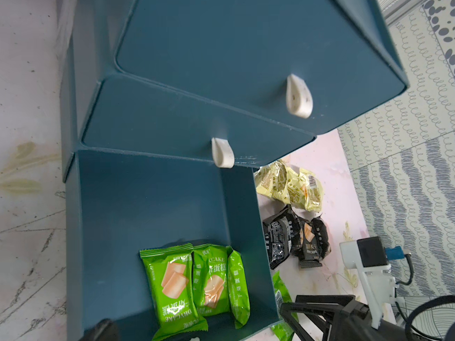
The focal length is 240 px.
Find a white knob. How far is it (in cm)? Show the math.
Pixel: (299, 96)
Edge pixels: (299, 77), (299, 116)
Size in the image = 116 - 77 = 39 px
Actual size ~ 2.1 cm
Depth = focal length * actual size / size in the image = 240 * 2.1 / 39 = 12.9 cm
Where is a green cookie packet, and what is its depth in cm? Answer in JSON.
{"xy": [168, 264], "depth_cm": 23.7}
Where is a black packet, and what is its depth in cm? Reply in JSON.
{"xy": [282, 224], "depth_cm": 34.1}
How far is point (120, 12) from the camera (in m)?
0.09
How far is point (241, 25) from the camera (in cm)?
9.5
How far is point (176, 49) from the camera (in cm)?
10.0
